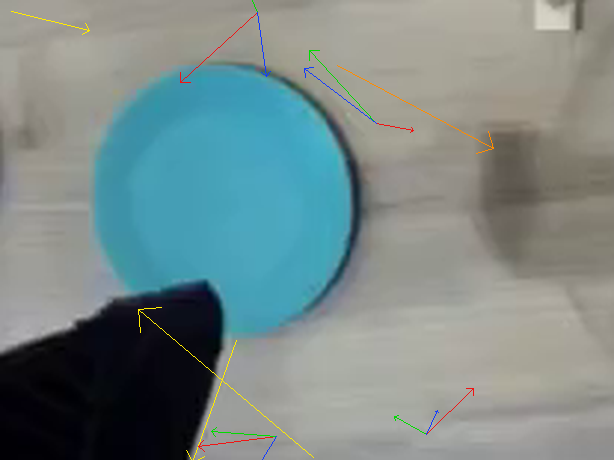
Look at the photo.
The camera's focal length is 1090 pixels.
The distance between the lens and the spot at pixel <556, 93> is 42.6 centimetres.
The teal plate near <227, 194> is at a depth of 46.8 centimetres.
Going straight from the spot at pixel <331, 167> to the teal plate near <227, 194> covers 4.8 centimetres.
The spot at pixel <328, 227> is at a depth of 45.4 centimetres.
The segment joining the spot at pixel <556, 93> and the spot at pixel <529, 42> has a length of 2.3 centimetres.
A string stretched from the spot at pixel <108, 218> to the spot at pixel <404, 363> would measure 14.3 centimetres.
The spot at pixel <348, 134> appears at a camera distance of 45.4 centimetres.
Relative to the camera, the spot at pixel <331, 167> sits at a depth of 45.0 centimetres.
